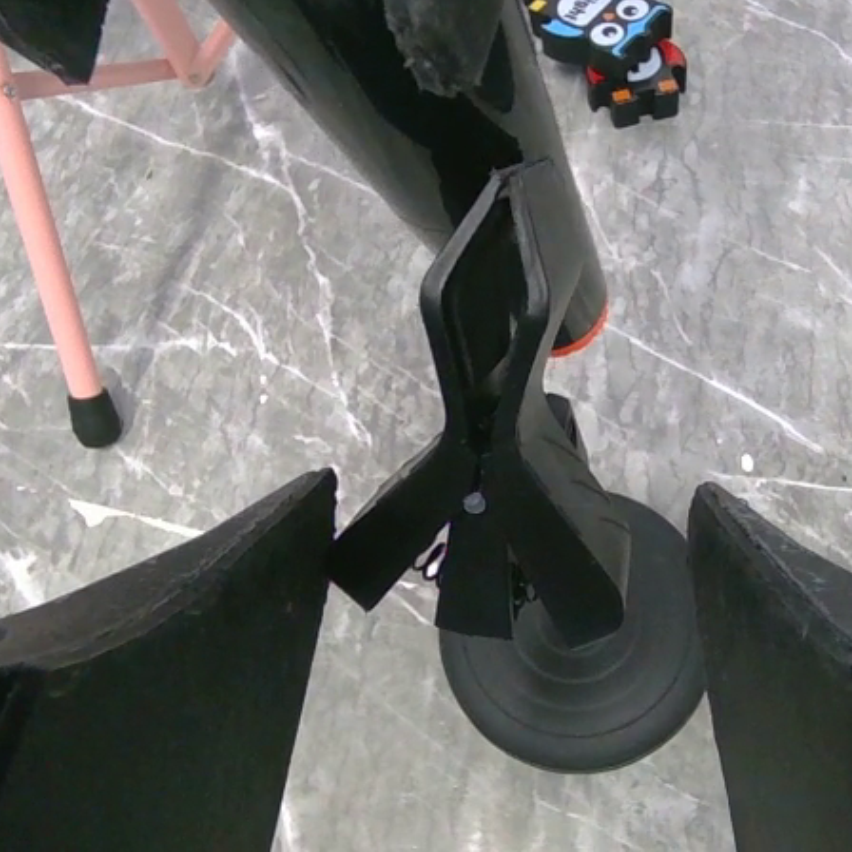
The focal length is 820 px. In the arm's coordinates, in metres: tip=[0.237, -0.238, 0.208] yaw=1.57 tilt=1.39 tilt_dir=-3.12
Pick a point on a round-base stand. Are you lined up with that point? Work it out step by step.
Round-base stand: at (579, 710)
Spot straight below the gripper: (512, 497)
Error right in the image ≈ -0.004 m
Error up in the image ≈ -0.010 m
Image right, in the arm's axes = (cos(yaw), sin(yaw)) = (cos(1.57), sin(1.57)) = (0.001, 1.000)
Image up, in the arm's axes = (-sin(yaw), cos(yaw)) = (-1.000, 0.001)
Move = error right × image right + error up × image up = -0.004 × (0.001, 1.000) + (-0.010) × (-1.000, 0.001) = (0.010, -0.004) m
New position = tip + move = (0.237, -0.238) + (0.010, -0.004) = (0.247, -0.242) m
Distance to move = √(0.010² + (-0.004)²) = 0.011 m
Lined up (within 0.02 m)? 0.011 < 0.02, so yes
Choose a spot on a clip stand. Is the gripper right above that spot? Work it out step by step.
Clip stand: at (622, 666)
Spot straight below the gripper: (512, 497)
Error right in the image ≈ 0.013 m
Error up in the image ≈ 0.005 m (measured in the arm's xy plane; from this camera angle, the point appears below the landing spot)
Image right, in the arm's axes = (cos(yaw), sin(yaw)) = (cos(1.57), sin(1.57)) = (0.001, 1.000)
Image up, in the arm's axes = (-sin(yaw), cos(yaw)) = (-1.000, 0.001)
Move = error right × image right + error up × image up = 0.013 × (0.001, 1.000) + 0.005 × (-1.000, 0.001) = (-0.005, 0.013) m
New position = tip + move = (0.237, -0.238) + (-0.005, 0.013) = (0.232, -0.225) m
Distance to move = √((-0.005)² + 0.013²) = 0.014 m
Lined up (within 0.02 m)? 0.014 < 0.02, so yes
